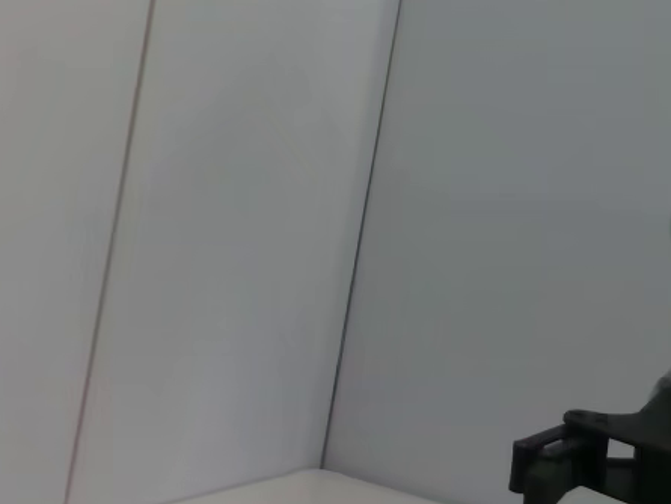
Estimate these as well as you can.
How far does the surface at (480, 11) lie from the point of view of this shot?
Answer: From the viewpoint of this photo, the surface at (480, 11) is 95.1cm away.
How far are the surface at (480, 11) and the surface at (49, 495) from each other?
Answer: The surface at (480, 11) and the surface at (49, 495) are 62.8cm apart.
Estimate depth: the surface at (635, 388).
Answer: In camera coordinates, the surface at (635, 388) has a depth of 84.4cm.
i need the depth for the surface at (49, 495)
Answer: In this image, the depth of the surface at (49, 495) is roughly 62.2cm.
Looking at this photo, what's the depth of the surface at (505, 186)?
Answer: The surface at (505, 186) sits 91.5cm from the camera.
How far does the surface at (478, 124) lie from the point of view of this shot?
Answer: Seen from the camera, the surface at (478, 124) lies at a depth of 93.5cm.
I want to know how far the surface at (222, 71) is from the camera.
Answer: From the lens, the surface at (222, 71) is about 73.0cm away.
Estimate the distance from the camera to the surface at (211, 100).
Answer: From the lens, the surface at (211, 100) is about 72.0cm away.
